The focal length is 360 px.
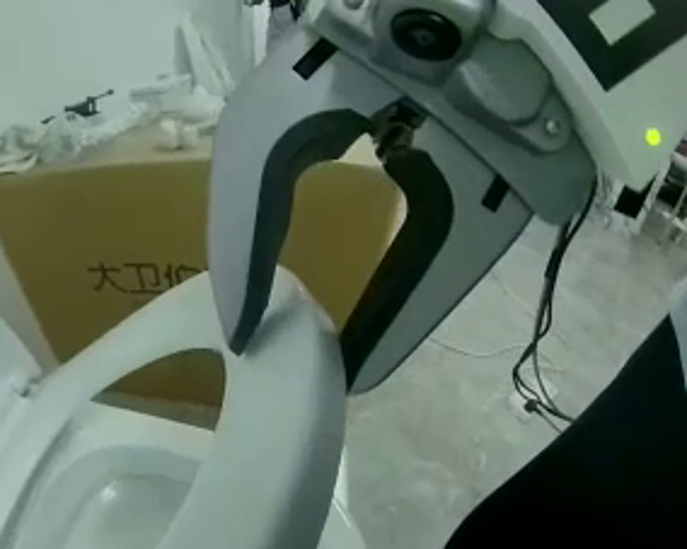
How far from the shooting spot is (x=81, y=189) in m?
0.58

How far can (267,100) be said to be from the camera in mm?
120

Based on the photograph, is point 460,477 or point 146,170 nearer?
point 146,170

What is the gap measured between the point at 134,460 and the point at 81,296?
1.681ft

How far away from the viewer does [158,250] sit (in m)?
0.65

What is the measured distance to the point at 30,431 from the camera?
29.8 cm

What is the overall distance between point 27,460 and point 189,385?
0.58 meters

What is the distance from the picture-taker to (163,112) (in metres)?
0.97

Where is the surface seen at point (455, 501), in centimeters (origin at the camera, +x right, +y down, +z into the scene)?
(31.9, 53.7, 83.1)

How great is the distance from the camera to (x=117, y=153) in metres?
0.63

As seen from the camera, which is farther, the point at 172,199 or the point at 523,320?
the point at 523,320

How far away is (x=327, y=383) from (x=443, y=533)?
2.888 ft

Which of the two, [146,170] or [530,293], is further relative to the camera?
[530,293]

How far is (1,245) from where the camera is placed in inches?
23.64

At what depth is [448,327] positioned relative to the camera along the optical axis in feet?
4.60

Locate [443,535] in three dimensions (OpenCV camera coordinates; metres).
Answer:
(0.280, 0.581, 0.747)

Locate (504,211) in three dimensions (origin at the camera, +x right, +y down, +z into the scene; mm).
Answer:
(54, -22, 132)

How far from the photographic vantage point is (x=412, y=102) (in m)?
0.13

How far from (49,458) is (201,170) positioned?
499mm

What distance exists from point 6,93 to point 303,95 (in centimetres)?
93.1

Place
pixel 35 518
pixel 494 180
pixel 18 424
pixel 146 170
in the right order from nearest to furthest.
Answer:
1. pixel 494 180
2. pixel 35 518
3. pixel 18 424
4. pixel 146 170

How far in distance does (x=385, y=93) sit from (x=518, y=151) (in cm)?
4.5

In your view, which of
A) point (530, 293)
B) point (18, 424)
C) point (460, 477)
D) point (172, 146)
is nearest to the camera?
point (18, 424)
